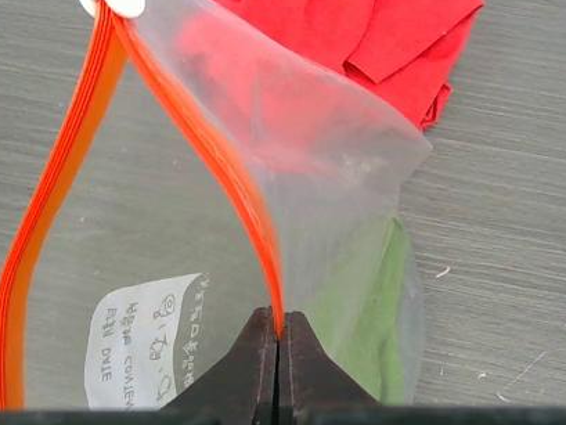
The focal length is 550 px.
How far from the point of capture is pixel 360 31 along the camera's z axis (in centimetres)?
36.3

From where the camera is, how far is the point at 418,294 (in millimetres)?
364

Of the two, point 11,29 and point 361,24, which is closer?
point 361,24

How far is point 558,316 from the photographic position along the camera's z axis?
35.8cm

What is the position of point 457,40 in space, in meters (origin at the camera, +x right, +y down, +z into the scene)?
(0.118, -0.115, 0.375)

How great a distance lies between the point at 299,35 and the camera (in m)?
0.358

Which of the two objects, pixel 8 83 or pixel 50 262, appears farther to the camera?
pixel 8 83

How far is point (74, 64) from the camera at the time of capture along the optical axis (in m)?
0.455

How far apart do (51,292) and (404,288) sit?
9.47 inches

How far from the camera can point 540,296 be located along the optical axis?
364mm

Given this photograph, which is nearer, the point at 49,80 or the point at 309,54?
the point at 309,54

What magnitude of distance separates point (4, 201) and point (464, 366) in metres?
0.345

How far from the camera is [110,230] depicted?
38.9cm

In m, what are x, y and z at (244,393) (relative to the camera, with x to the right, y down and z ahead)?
(-0.006, 0.029, 0.086)

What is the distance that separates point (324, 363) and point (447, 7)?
0.324 meters

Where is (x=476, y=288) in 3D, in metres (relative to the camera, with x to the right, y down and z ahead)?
(0.132, 0.052, 0.367)

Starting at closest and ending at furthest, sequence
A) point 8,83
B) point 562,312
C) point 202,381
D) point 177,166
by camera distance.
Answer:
point 202,381 → point 562,312 → point 177,166 → point 8,83

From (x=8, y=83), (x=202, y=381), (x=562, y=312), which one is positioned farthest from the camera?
(x=8, y=83)

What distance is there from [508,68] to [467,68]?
0.111 ft

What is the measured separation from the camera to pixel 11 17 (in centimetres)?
47.8

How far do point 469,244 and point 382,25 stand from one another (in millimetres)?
160

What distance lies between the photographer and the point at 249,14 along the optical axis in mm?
356
